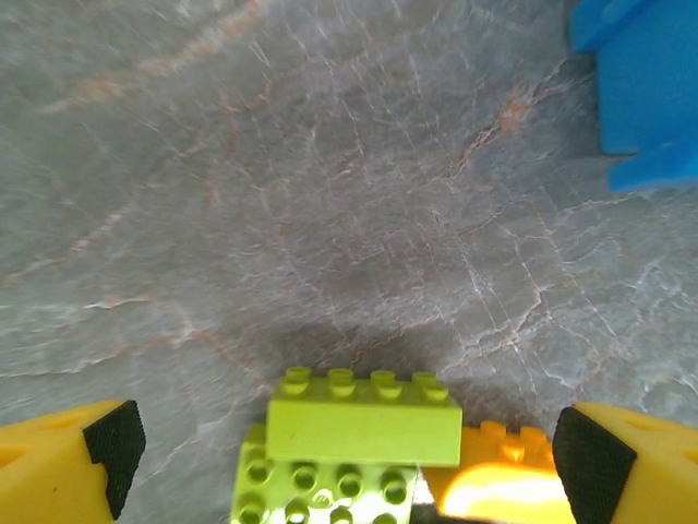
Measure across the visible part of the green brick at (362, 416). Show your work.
Physical span ≈ 6.4 cm
Endpoints: (266, 413), (462, 421)
Apparent span = √((462 - 266)² + (421 - 413)²) = 196 px
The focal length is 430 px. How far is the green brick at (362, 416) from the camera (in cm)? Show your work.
Depth = focal length × physical span / apparent span = 430 × 6.4 / 196 = 14.0 cm
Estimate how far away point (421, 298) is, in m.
0.171
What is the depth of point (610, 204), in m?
0.173
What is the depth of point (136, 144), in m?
0.168
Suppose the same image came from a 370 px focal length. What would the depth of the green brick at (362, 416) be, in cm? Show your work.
Depth = focal length × physical span / apparent span = 370 × 6.4 / 196 = 12.1 cm
